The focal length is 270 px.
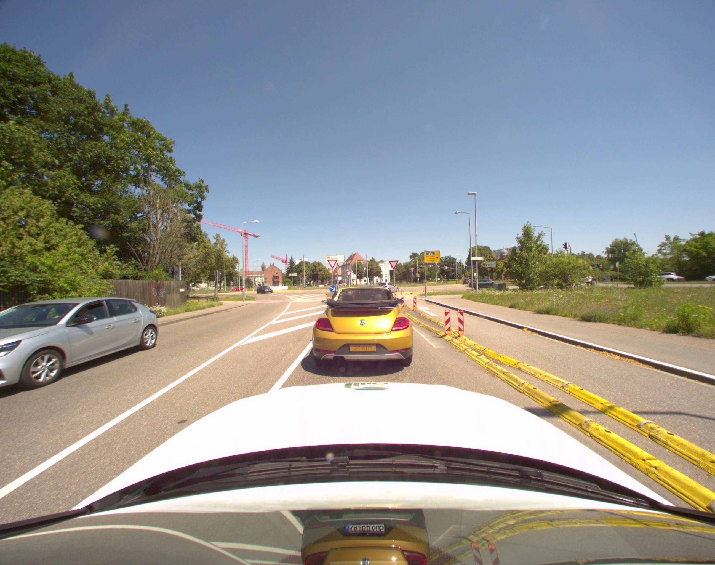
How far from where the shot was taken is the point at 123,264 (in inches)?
623

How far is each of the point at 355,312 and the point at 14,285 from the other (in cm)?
1163

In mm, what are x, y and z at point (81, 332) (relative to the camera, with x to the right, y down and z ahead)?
(-5437, 983, 5181)

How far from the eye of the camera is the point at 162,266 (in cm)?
1717

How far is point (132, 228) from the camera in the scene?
1611 centimetres

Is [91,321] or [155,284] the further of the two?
[155,284]

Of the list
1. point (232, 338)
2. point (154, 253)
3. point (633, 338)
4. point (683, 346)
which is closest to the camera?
point (683, 346)

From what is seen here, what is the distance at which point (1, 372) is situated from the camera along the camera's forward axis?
14.5 ft

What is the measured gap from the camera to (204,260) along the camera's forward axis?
36.3 m

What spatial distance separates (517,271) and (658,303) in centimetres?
1365

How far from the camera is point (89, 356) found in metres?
5.26

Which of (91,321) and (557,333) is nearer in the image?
(91,321)

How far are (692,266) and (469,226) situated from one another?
4791 cm

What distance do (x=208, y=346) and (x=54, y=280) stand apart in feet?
25.6

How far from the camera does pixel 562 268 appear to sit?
75.2 feet

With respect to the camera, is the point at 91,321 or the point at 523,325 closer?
the point at 91,321

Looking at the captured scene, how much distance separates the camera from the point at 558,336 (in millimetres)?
6853

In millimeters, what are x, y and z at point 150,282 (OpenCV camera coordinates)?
(-11989, 64, 15112)

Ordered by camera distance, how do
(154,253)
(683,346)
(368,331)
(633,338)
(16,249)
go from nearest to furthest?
(368,331), (683,346), (633,338), (16,249), (154,253)

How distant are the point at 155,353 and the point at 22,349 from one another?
2.23 meters

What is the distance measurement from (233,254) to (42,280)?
2736 cm

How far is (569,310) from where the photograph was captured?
9854 millimetres

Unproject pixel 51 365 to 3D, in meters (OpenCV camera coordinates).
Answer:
(-5.45, 1.46, 4.70)
